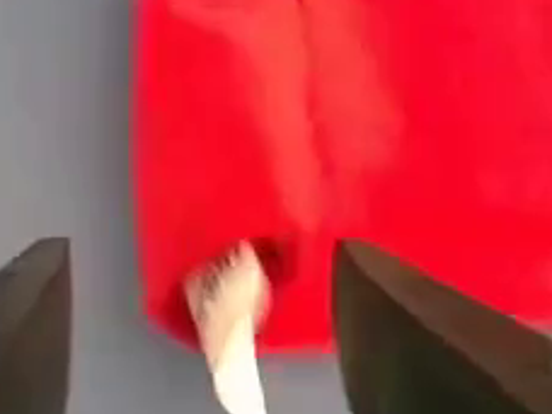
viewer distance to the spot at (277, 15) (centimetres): 15
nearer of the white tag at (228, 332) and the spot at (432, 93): white tag at (228, 332)
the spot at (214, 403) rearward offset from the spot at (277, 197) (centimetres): 2
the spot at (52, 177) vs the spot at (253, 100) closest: spot at (253, 100)
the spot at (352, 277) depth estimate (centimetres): 10
